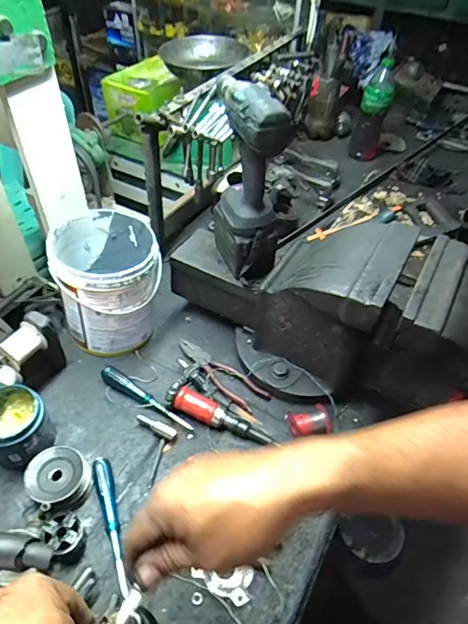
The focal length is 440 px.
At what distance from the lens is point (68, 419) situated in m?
0.734

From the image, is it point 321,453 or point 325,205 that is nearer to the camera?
point 321,453

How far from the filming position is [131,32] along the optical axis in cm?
150.7

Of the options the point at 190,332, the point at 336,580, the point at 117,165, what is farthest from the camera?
the point at 117,165

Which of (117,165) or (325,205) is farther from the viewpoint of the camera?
(117,165)

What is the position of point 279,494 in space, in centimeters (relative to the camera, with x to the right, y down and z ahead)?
(3.0, 12.0, 29.2)

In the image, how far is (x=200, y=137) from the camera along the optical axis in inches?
30.23

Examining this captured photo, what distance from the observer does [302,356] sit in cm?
75.7

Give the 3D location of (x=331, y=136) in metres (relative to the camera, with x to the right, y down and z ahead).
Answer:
(0.297, -0.531, 1.345)

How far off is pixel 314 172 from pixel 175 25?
737mm

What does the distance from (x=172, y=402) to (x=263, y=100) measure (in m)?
0.466

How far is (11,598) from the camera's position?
264 mm

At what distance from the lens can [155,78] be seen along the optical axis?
1.377 metres

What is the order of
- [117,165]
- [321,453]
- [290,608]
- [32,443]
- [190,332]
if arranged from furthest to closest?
1. [117,165]
2. [190,332]
3. [32,443]
4. [290,608]
5. [321,453]

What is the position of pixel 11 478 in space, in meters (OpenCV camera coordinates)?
(-0.335, 0.251, 0.667)

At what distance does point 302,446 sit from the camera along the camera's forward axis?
1.050 ft

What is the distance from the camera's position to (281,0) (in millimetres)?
1207

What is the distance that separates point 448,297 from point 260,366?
1.056 ft

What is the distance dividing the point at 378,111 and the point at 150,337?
0.831 meters

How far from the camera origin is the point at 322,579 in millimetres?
1273

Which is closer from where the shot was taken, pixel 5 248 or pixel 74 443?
pixel 74 443

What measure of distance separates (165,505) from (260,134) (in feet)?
1.401

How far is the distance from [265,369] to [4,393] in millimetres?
414
